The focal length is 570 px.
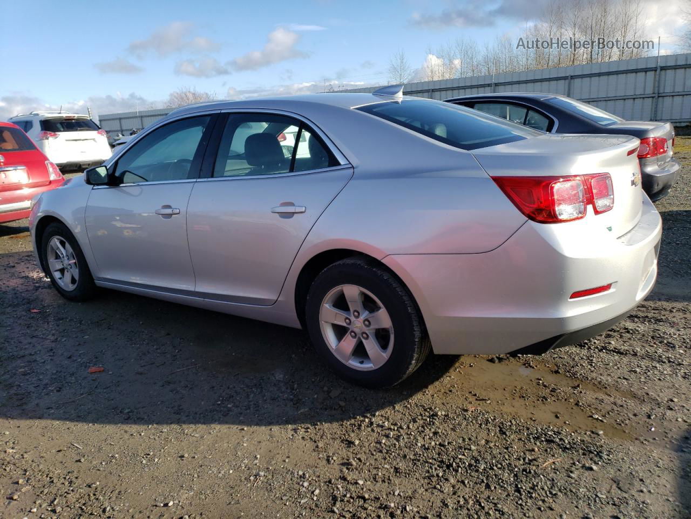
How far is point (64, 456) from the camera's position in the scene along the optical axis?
2.75m

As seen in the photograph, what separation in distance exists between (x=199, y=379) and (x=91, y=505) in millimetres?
1145

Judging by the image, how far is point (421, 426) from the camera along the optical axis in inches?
112

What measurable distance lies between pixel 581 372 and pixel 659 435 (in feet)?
2.23

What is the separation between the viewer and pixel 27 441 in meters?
2.90

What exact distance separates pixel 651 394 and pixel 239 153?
2.76 meters

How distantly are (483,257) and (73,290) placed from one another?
381cm

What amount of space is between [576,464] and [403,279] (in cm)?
111

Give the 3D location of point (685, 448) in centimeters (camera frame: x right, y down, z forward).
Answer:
(150, 83, 252)

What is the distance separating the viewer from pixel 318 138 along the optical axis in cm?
330

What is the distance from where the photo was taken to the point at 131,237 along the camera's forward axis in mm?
4172

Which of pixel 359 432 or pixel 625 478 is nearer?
pixel 625 478

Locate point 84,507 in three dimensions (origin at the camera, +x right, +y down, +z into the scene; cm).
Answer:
(-108, 103, 237)

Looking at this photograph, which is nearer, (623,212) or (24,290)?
(623,212)

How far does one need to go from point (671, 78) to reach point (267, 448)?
2303 centimetres

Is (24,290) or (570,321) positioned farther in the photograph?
(24,290)

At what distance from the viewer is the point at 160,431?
293cm

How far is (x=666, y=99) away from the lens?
2080 centimetres

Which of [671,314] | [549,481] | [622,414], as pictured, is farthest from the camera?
[671,314]

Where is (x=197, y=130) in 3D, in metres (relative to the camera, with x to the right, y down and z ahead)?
(-1.03, -0.90, 4.00)

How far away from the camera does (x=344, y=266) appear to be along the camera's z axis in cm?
302

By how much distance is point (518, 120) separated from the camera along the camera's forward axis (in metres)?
7.09

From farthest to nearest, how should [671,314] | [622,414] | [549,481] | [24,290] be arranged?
[24,290] → [671,314] → [622,414] → [549,481]
